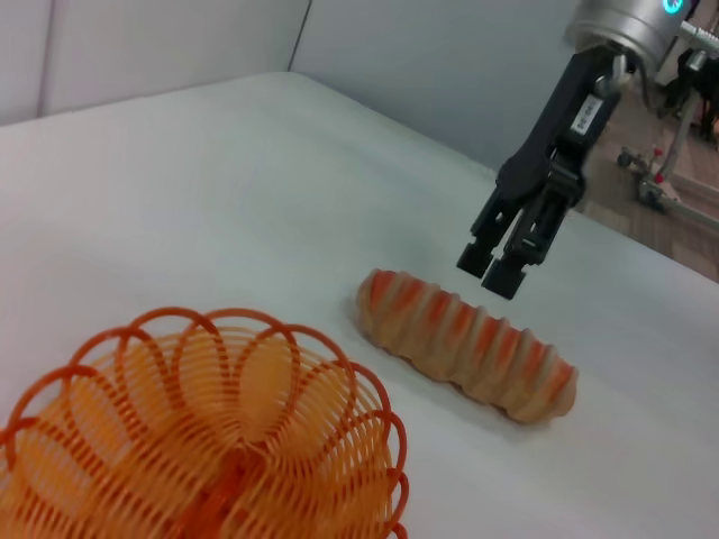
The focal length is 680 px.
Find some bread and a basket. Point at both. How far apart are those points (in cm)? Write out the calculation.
Bread: at (420, 322), depth ≈ 39.3 cm
Basket: at (216, 429), depth ≈ 28.8 cm
Offset in the image plane ≈ 10.3 cm
Depth offset = 39.3 − 28.8 = 10.5 cm
Straight-line distance = √(offset in the image plane² + depth offset²) = √(10.3² + 10.5²) = 14.7 cm
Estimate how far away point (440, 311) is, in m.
0.398
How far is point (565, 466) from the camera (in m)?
0.377
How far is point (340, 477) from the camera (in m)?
0.277
